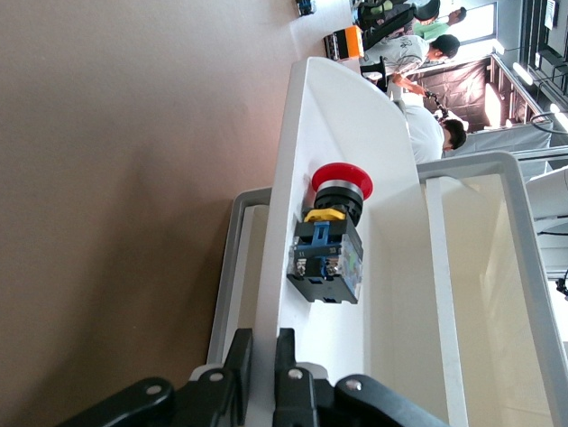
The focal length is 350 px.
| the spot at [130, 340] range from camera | 10 in |
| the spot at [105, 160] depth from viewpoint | 10 in |
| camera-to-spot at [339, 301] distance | 8 in |
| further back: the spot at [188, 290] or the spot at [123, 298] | The spot at [188, 290] |
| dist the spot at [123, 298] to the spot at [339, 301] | 6 in |
